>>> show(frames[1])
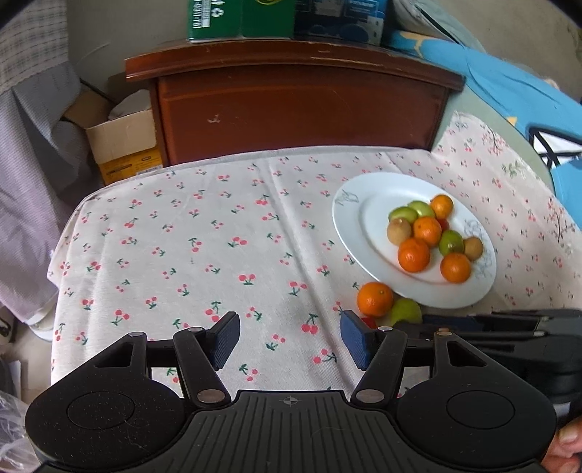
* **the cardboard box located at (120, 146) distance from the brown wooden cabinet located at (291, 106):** 295 millimeters
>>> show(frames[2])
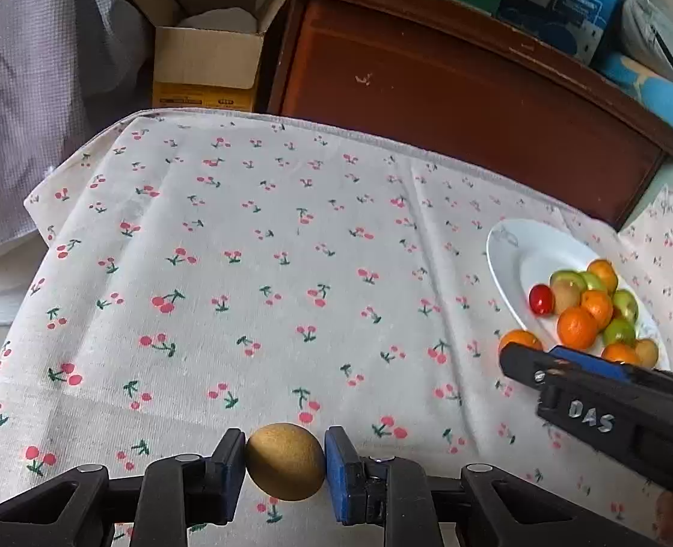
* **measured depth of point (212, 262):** 256 millimeters
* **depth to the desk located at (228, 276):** 252 millimeters
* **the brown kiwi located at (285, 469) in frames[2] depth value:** 127 millimeters
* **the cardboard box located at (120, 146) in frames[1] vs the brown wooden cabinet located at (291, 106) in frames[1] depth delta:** 55 millimeters
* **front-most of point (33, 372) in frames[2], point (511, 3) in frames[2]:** point (33, 372) in frames[2]
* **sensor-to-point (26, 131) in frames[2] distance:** 390 millimeters
